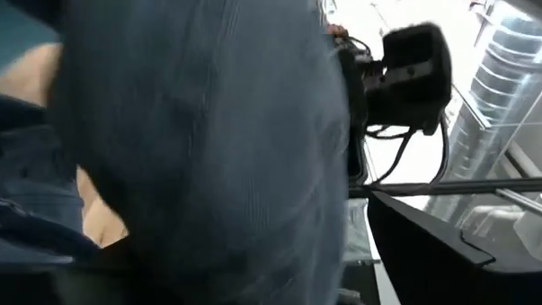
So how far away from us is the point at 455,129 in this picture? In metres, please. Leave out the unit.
2.884
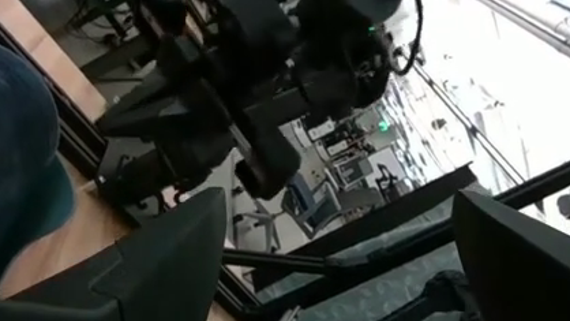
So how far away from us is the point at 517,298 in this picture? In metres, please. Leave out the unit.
0.080
